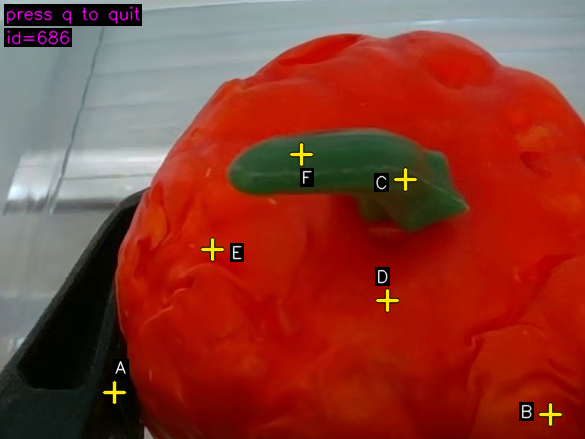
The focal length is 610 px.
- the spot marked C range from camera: 2.5 inches
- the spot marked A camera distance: 3.1 inches
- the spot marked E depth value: 2.8 inches
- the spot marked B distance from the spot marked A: 2.1 inches
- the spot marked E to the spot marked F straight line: 0.6 inches
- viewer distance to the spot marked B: 2.5 inches
